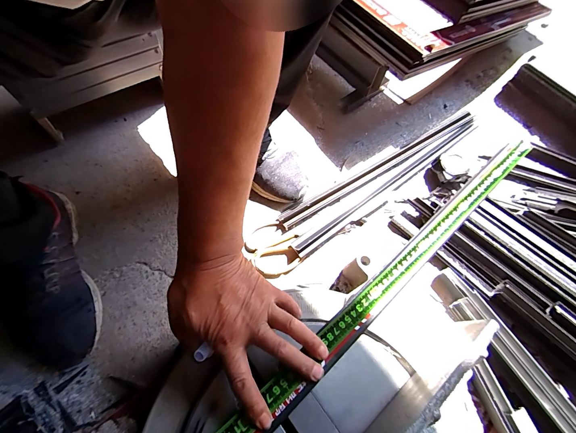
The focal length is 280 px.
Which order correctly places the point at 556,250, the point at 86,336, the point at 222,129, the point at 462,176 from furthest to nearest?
the point at 462,176 → the point at 556,250 → the point at 86,336 → the point at 222,129

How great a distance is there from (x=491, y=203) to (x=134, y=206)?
65.7cm

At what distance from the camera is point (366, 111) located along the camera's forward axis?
0.686m

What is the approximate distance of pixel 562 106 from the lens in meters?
0.688

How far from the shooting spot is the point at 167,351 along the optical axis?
407 millimetres

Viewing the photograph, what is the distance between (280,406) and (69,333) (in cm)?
30.9

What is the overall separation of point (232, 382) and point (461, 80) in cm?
91.5

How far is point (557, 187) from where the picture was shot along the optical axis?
591 mm

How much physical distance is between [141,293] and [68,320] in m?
0.094

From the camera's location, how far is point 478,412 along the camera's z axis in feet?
1.281

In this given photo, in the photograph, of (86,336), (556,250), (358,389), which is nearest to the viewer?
(358,389)

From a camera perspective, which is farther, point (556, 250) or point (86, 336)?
point (556, 250)

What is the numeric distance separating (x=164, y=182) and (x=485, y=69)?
890 mm

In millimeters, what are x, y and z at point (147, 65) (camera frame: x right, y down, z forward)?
(-274, -292, 537)

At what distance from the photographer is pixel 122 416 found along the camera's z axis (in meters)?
0.350

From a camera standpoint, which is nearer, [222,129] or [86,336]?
[222,129]

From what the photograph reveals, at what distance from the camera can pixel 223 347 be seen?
0.272 metres

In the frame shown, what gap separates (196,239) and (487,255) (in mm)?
481

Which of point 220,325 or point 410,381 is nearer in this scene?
point 220,325

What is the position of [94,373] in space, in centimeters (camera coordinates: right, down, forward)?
(-27.5, 22.4, 39.4)

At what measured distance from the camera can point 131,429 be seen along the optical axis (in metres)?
0.342

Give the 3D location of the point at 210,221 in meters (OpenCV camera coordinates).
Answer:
(-0.071, 0.005, 0.253)

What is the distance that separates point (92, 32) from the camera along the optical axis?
0.334 m
